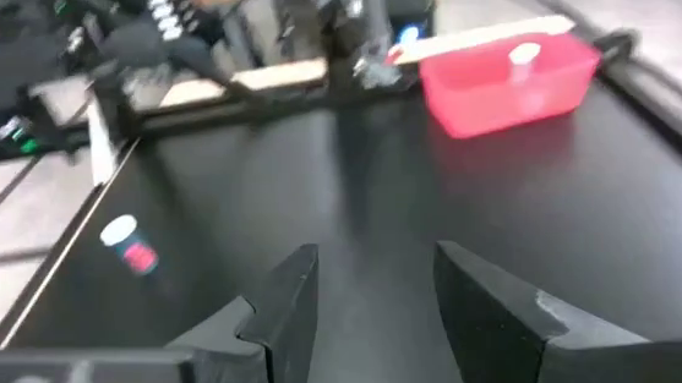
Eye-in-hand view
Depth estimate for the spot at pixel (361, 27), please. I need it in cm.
approx. 57 cm
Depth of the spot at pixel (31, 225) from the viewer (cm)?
approx. 189 cm
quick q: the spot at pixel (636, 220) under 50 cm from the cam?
yes
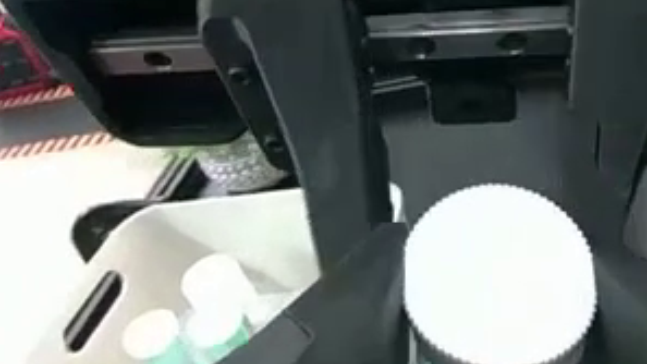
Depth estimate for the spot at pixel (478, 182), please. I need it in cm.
approx. 50 cm
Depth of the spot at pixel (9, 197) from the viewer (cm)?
approx. 270 cm
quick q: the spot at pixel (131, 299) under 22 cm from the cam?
no
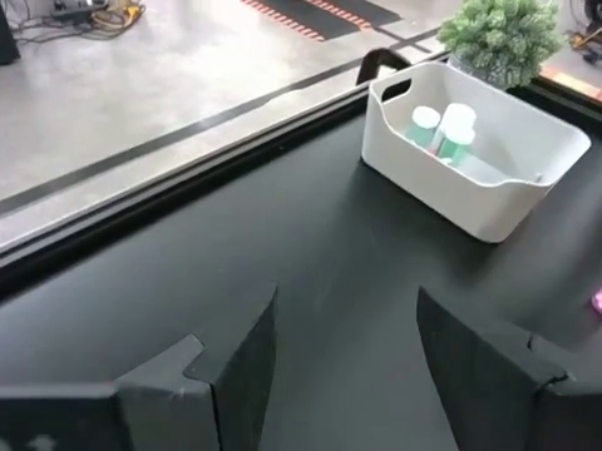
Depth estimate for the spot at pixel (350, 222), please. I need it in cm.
approx. 38 cm
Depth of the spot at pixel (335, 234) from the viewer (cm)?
approx. 37 cm
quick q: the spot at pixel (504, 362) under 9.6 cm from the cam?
yes
